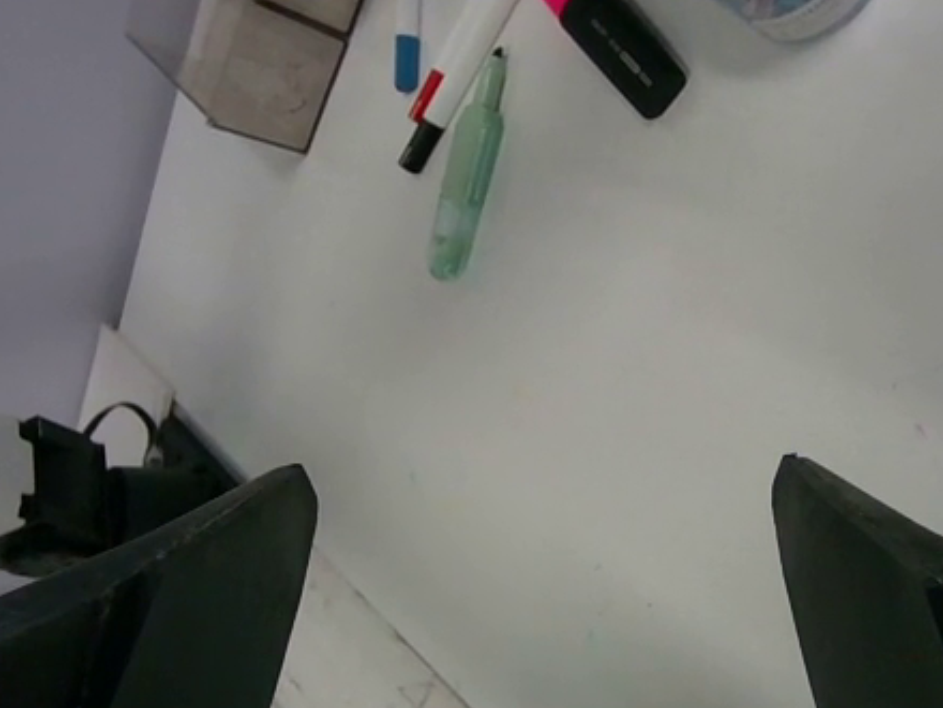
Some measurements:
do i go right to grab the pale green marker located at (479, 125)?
no
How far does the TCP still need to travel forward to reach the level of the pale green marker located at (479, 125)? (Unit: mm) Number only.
273
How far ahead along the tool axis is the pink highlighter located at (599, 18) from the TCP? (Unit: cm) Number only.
26.2
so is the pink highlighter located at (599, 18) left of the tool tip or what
no
